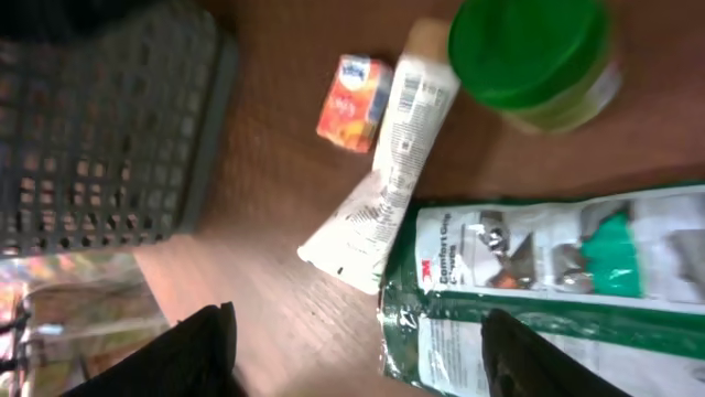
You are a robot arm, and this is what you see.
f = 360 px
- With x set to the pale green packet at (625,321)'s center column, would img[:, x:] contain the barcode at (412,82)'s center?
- no
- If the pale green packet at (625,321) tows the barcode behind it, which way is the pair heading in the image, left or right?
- right
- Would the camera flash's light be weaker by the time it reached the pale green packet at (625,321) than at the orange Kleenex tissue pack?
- no
